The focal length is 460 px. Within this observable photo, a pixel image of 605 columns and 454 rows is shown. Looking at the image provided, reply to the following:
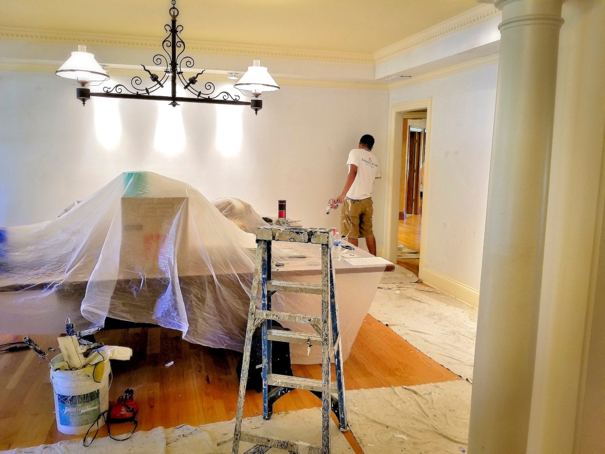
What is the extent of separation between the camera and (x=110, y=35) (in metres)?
4.43

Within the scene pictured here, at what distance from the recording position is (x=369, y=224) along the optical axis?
532cm

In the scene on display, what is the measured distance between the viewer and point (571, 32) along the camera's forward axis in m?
1.47

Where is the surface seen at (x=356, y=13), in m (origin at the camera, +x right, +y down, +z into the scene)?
(0.43, -1.69, 3.62)

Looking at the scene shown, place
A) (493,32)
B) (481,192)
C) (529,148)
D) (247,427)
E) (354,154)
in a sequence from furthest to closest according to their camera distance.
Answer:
(354,154) → (481,192) → (493,32) → (247,427) → (529,148)

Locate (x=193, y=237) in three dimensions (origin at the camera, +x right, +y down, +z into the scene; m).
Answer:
(-0.58, 0.06, 2.42)

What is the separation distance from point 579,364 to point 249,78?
7.58ft

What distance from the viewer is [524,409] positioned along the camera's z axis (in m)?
1.61

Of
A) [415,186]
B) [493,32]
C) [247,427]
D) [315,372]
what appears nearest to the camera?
[247,427]

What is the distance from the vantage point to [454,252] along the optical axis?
4371mm

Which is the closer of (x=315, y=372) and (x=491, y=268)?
(x=491, y=268)

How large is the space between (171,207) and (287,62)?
307 cm

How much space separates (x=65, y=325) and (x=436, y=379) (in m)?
2.05

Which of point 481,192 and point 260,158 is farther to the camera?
point 260,158

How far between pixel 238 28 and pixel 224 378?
9.90ft

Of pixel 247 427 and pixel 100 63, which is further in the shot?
pixel 100 63

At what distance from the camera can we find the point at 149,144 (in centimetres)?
500

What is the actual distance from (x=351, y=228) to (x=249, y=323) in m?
3.50

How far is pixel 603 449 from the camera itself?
5.05 ft

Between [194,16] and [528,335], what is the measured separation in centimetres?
343

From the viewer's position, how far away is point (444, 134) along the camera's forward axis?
14.8ft

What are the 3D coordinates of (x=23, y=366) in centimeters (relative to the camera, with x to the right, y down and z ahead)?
(-170, 85, 278)

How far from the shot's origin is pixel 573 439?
1559mm
